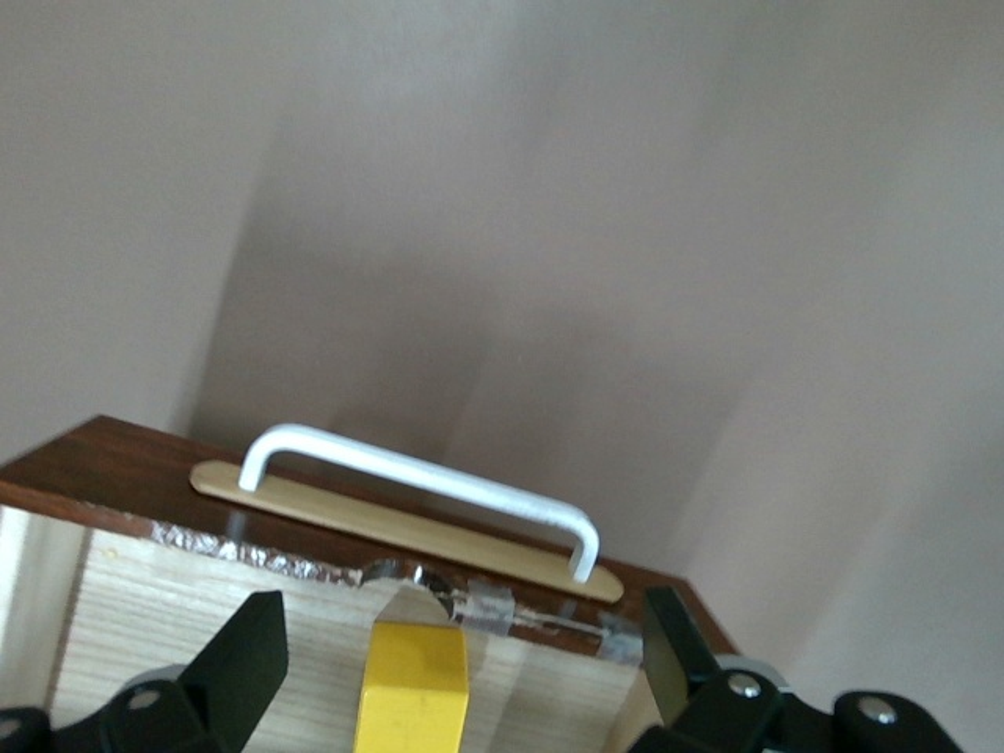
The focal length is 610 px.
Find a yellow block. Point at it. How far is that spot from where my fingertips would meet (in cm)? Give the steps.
Where the fingertips would meet: pixel (465, 600), depth ≈ 16.4 cm
Yellow block: pixel (413, 705), depth ≈ 27.7 cm
Ahead = object depth − fingertip depth = 27.7 − 16.4 = 11.3 cm
Right of the fingertips ≈ -3.2 cm
Down from the fingertips ≈ 9.0 cm
Total distance = √(ahead² + right² + down²) = √(11.3² + (-3.2)² + 9.0²) = 14.8 cm
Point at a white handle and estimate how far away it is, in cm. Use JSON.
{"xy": [287, 438], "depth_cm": 25.9}
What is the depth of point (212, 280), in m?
0.379
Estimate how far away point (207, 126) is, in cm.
35.4
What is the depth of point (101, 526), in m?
0.221
